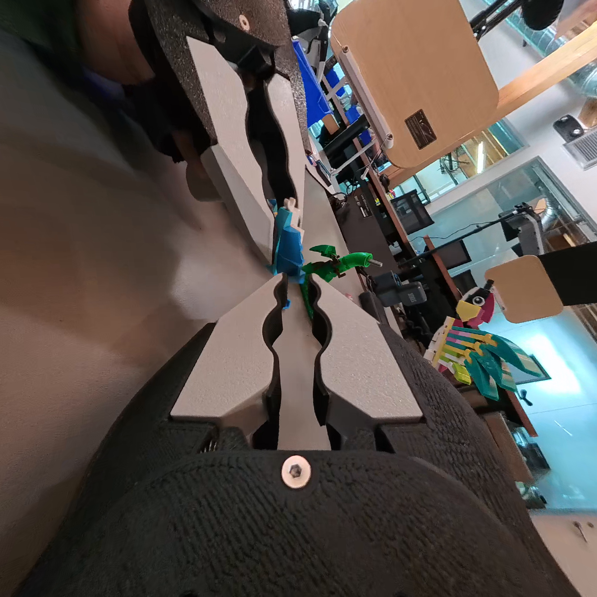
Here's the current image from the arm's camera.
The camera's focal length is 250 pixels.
Input: From this vantage point, how far off is the spot at x=91, y=8?
Output: Around 11.8 cm.
Input: please estimate depth for the spot at x=25, y=250
Output: 10.0 cm, roughly.
Input: How much is the distance from the spot at x=548, y=231 to the spot at x=507, y=128?
Output: Roughly 144.9 cm.
Input: So how far away from us is the spot at x=548, y=231 in this picture?
Output: It's about 332.2 cm away.
